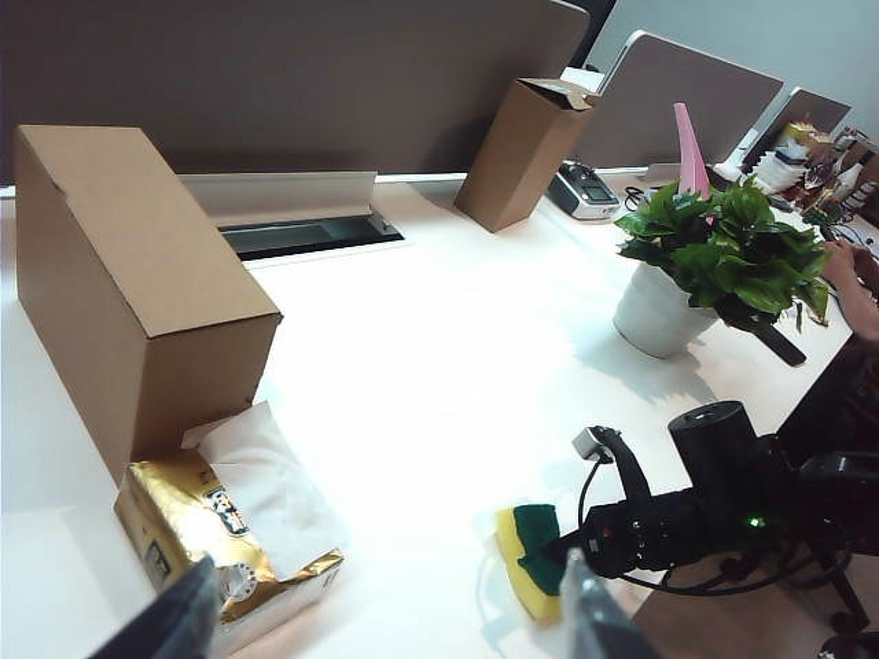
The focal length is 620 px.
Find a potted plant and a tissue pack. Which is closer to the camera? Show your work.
Potted plant: at (714, 262), depth ≈ 85.0 cm
Tissue pack: at (220, 542), depth ≈ 41.0 cm
Comparison: 41.0 < 85.0
Closer to the camera: tissue pack
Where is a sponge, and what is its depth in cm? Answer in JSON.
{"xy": [529, 563], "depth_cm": 56.2}
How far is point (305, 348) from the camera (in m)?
0.679
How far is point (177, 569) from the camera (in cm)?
40.3
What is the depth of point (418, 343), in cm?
77.2
